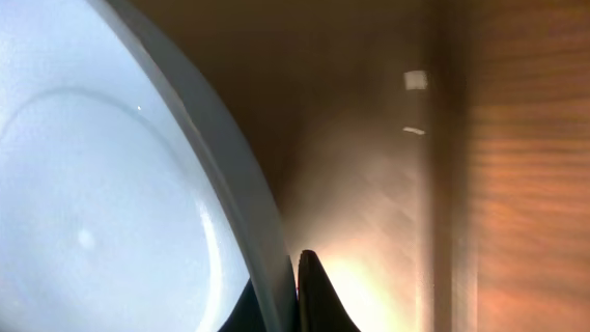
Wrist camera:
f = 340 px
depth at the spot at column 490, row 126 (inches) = 5.0
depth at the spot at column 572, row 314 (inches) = 5.3
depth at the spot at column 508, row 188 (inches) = 5.1
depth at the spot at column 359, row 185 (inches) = 5.5
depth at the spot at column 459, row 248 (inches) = 5.4
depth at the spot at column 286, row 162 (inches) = 5.7
